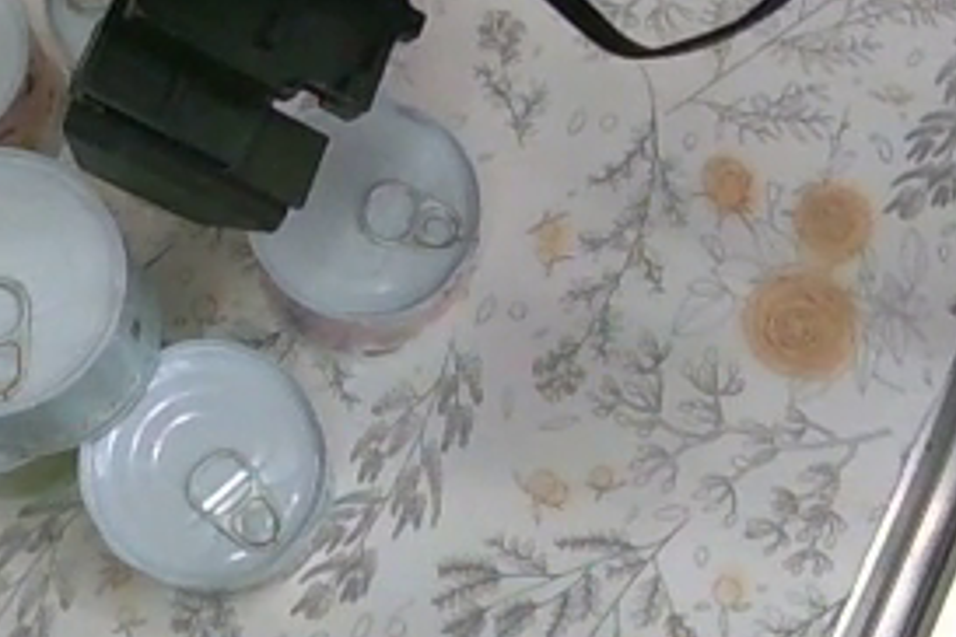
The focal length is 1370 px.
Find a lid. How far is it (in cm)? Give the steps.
Pixel: (211, 481)
Opposite edges: (134, 565), (296, 382)
Size in pixels = √((296 − 134)² + (565 − 382)²) = 244 px
Real size ≈ 7.3 cm
Depth = focal length × real size / size in pixels = 1370 × 7.3 / 244 = 41.0 cm
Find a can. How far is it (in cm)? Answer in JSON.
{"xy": [1, 302], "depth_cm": 36.4}
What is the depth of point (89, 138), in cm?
32.3
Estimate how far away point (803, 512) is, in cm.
45.9
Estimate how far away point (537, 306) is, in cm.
48.4
